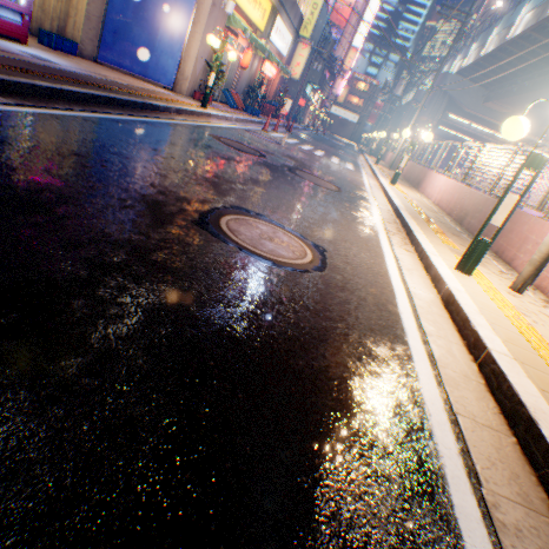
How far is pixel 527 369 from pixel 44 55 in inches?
438

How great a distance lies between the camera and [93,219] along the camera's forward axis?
2800 millimetres

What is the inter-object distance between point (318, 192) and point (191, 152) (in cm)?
279

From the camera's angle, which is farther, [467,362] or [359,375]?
[467,362]

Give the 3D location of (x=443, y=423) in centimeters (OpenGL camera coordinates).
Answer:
(100, -88, -231)

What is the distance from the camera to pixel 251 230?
13.2ft

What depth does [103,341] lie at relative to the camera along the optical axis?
5.80 ft

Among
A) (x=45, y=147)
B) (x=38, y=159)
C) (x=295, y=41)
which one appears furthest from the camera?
(x=295, y=41)

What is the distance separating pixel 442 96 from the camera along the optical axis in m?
35.4

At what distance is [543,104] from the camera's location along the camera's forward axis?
1044 inches

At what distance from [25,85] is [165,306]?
5.05 m

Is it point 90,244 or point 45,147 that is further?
point 45,147

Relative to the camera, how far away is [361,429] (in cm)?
197

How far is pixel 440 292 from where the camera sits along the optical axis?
176 inches

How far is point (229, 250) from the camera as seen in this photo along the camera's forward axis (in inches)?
130

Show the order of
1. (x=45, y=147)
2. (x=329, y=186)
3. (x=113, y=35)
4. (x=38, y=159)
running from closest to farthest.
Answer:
(x=38, y=159)
(x=45, y=147)
(x=329, y=186)
(x=113, y=35)

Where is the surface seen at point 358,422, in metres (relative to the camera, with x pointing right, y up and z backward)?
(0.43, -0.76, -2.01)

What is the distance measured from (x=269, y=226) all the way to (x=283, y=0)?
20974 millimetres

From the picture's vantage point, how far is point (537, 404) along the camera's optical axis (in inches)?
99.9

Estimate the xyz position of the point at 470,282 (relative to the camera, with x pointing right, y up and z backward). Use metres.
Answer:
(2.51, -0.09, -4.95)

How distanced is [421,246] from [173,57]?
459 inches

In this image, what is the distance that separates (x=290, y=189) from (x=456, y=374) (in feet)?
15.8

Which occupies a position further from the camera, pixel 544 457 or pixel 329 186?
pixel 329 186
